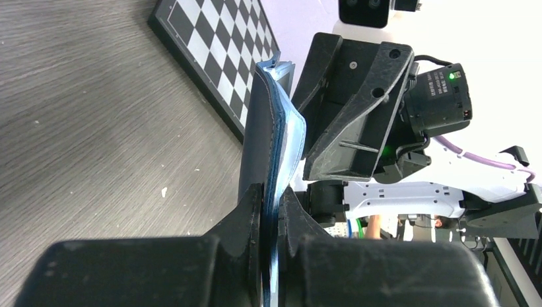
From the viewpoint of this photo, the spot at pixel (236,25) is 45.9cm away.
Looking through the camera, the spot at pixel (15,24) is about 18.3cm away.
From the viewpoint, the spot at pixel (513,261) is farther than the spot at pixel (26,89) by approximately 328.3cm.
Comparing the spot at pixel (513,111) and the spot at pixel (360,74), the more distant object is the spot at pixel (513,111).
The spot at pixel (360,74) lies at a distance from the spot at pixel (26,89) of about 23.1cm.
